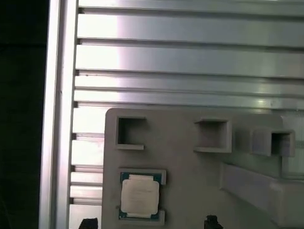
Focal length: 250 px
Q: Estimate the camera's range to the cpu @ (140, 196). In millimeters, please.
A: 283 mm from the camera.
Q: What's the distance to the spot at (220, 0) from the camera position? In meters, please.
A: It's 0.331 m away.
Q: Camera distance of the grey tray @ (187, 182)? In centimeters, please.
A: Estimated at 30.3 cm.
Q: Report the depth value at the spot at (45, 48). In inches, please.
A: The depth is 44.5 in.
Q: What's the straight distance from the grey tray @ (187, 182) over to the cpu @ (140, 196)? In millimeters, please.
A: Around 61 mm, point to point.
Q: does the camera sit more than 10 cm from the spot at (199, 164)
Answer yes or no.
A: Yes.
